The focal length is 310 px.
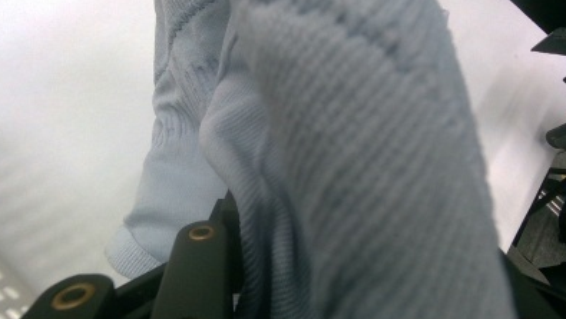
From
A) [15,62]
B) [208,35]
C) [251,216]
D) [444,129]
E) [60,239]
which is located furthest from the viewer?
[15,62]

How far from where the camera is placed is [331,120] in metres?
0.063

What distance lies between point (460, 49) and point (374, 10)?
388mm

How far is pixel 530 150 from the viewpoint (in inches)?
14.35

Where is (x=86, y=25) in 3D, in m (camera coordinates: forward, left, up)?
(0.262, 0.166, 0.114)

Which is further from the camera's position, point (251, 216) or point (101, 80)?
point (101, 80)

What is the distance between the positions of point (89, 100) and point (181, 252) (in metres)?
0.226

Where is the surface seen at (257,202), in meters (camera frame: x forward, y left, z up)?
(0.088, 0.007, -0.012)

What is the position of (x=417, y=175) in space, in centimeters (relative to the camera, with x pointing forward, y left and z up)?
(5.8, -2.5, -0.3)

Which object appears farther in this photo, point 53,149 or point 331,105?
point 53,149

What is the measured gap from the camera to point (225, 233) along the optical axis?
7.9 centimetres

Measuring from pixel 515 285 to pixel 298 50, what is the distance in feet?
0.220

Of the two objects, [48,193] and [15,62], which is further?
[15,62]

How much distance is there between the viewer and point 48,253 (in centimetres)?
20.6

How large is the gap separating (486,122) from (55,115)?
426 mm

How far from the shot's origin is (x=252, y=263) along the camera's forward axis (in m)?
0.085

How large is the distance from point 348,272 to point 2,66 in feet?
0.981

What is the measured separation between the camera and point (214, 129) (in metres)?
0.098

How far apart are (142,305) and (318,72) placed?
6.5 centimetres

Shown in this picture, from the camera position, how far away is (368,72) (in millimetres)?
62

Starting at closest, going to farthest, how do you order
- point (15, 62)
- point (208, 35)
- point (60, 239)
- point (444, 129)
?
point (444, 129) < point (208, 35) < point (60, 239) < point (15, 62)

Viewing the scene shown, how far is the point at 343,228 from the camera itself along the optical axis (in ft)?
0.198

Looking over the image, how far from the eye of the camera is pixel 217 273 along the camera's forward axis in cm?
6.5
